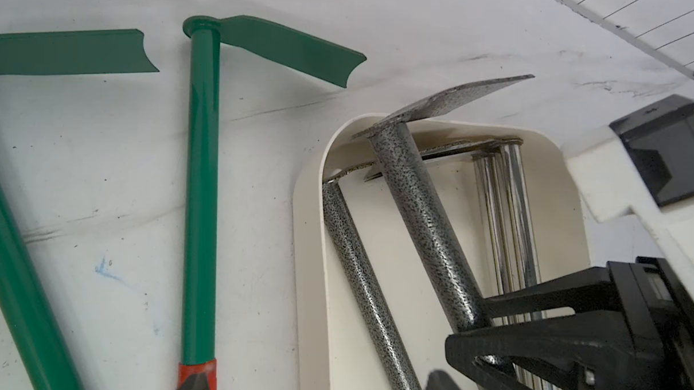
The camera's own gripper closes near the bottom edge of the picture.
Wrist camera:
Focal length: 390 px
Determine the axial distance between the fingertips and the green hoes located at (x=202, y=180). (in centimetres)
18cm
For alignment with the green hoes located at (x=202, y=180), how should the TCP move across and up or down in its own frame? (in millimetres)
70mm to the left / 40mm down
